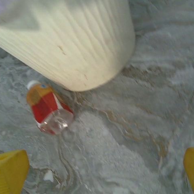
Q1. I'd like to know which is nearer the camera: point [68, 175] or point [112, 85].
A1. Point [68, 175]

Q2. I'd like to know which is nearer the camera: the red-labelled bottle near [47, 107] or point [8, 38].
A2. Point [8, 38]

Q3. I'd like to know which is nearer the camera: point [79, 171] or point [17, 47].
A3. Point [17, 47]

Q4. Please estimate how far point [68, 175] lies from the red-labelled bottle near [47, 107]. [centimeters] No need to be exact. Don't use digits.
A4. Twelve centimetres

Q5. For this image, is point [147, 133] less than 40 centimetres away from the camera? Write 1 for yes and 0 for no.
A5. 1

